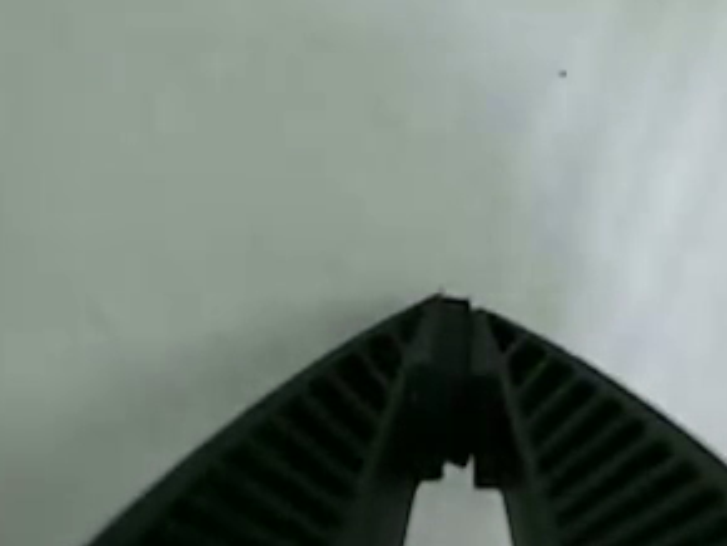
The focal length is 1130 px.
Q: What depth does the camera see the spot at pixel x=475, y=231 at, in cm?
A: Relative to the camera, the spot at pixel x=475, y=231 sits at a depth of 13.2 centimetres.
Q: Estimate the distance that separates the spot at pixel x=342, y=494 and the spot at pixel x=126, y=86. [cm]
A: Taking depth into account, the spot at pixel x=342, y=494 and the spot at pixel x=126, y=86 are 6.2 centimetres apart.
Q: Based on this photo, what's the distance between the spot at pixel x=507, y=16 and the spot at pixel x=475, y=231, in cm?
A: The segment joining the spot at pixel x=507, y=16 and the spot at pixel x=475, y=231 has a length of 2.5 centimetres.
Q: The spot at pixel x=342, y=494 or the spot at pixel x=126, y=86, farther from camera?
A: In terms of distance to the camera, between the spot at pixel x=342, y=494 and the spot at pixel x=126, y=86 the larger belongs to the spot at pixel x=126, y=86.
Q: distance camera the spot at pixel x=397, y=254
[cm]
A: The spot at pixel x=397, y=254 sits 13.5 centimetres from the camera.
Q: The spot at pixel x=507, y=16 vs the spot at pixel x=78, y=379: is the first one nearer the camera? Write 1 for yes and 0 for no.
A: 1
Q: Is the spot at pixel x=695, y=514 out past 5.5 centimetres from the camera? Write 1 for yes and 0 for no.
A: 1
